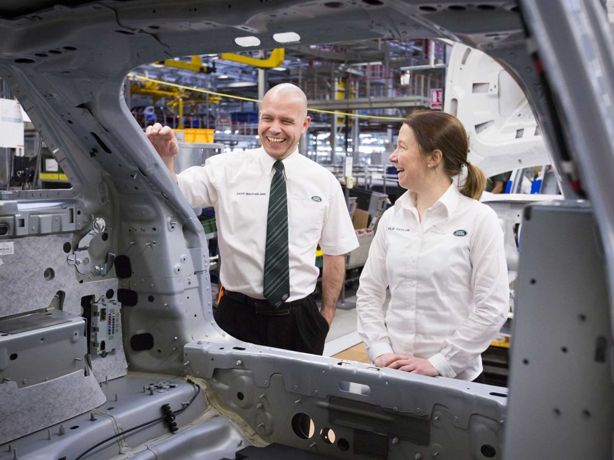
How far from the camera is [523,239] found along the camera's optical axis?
133 cm

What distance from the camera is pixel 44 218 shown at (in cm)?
237

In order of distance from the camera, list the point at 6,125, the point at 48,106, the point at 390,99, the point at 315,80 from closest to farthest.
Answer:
the point at 48,106, the point at 6,125, the point at 390,99, the point at 315,80

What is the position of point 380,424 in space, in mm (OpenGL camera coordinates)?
(250, -665, -2171)

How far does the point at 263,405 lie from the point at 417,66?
10287mm

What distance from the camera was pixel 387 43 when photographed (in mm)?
15087

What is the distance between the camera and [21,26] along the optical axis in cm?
211

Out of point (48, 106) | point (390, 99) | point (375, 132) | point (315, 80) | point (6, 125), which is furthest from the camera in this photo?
point (375, 132)

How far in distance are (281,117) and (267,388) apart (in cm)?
135

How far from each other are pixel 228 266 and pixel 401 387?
1300 millimetres

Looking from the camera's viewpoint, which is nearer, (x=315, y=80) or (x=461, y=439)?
(x=461, y=439)

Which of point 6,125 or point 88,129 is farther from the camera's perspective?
point 6,125

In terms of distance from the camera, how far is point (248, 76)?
20713 millimetres

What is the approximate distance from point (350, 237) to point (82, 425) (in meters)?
1.70

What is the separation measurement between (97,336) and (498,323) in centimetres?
158

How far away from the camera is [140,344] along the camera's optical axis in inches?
109

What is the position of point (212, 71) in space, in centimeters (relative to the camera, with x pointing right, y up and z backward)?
(-232, 389, -1564)

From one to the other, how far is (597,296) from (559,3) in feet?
1.80

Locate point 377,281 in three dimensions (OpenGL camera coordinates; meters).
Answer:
(0.29, -0.21, -2.58)

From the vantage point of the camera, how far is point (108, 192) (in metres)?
2.70

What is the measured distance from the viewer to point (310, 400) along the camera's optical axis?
234 centimetres

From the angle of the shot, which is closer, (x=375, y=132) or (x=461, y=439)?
(x=461, y=439)

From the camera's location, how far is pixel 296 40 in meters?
1.83
